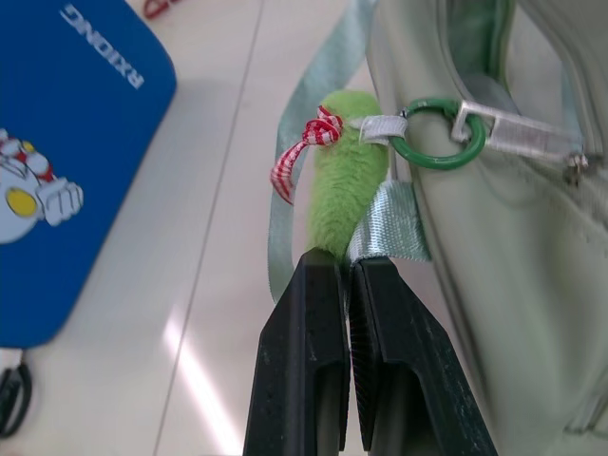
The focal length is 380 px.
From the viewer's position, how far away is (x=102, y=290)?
1.195ft

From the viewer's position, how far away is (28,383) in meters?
0.34

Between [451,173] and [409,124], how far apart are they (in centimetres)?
1.7

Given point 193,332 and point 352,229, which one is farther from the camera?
point 193,332

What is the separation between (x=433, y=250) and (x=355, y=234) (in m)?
0.02

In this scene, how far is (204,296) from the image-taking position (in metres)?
0.31

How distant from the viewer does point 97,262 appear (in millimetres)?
384

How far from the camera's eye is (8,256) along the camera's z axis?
12.10 inches

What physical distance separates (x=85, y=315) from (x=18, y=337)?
0.174 feet

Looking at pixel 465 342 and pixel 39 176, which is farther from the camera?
pixel 39 176

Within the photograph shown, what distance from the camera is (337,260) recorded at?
86 millimetres

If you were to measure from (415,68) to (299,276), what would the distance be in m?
0.07

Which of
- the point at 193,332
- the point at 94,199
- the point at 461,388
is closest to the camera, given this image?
the point at 461,388

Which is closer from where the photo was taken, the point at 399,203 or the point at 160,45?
the point at 399,203

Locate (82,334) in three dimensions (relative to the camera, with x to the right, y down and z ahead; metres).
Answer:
(-0.208, 0.099, 0.348)

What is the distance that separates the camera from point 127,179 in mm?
409

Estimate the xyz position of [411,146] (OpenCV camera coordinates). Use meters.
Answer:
(0.028, -0.021, 0.096)

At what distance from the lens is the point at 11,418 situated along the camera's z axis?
327 millimetres

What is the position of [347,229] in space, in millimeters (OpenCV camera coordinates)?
(10, 0, 88)

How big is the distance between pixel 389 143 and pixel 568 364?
0.06 meters

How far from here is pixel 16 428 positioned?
322 millimetres

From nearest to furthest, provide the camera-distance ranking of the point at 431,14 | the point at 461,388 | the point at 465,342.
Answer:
the point at 461,388 < the point at 465,342 < the point at 431,14
